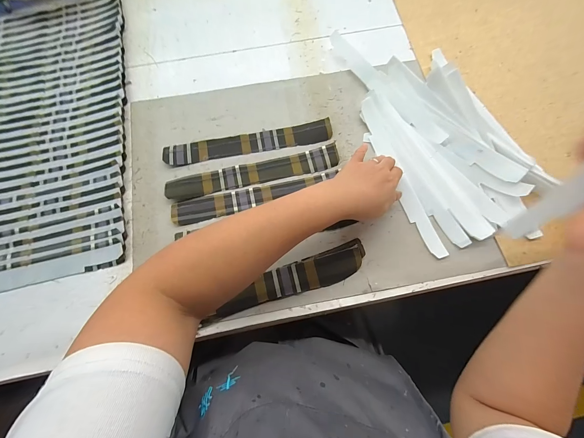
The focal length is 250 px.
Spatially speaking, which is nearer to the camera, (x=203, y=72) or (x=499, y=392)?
(x=499, y=392)

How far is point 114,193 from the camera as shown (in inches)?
14.16

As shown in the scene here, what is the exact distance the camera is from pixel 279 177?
0.382 meters

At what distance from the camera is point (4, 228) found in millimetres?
348

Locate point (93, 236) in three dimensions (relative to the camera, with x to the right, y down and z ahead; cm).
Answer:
(-27.5, 2.4, 35.0)

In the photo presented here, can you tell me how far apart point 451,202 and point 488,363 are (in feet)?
0.666

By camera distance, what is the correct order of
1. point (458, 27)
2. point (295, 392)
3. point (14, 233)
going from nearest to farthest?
1. point (295, 392)
2. point (14, 233)
3. point (458, 27)

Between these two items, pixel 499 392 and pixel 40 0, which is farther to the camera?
pixel 40 0

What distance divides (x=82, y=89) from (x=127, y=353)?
451mm

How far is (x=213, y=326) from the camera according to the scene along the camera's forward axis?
0.317m

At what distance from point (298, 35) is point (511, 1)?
399mm

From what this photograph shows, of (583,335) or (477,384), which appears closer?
(583,335)

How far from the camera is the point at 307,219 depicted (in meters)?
0.252

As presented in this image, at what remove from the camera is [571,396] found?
24.7 cm

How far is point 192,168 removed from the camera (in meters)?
0.384

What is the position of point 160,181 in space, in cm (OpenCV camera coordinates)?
(-19.4, -5.5, 37.4)

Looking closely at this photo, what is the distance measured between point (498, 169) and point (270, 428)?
1.357 feet

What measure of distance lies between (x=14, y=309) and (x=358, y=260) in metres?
0.444

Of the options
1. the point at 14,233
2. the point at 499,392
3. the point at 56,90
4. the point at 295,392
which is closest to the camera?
the point at 295,392

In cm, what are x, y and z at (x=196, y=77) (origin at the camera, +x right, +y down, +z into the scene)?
(-16.0, -23.6, 42.1)

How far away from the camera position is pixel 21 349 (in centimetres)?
32.2

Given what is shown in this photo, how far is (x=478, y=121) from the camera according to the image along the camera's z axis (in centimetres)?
36.8

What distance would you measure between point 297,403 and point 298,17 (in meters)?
0.566
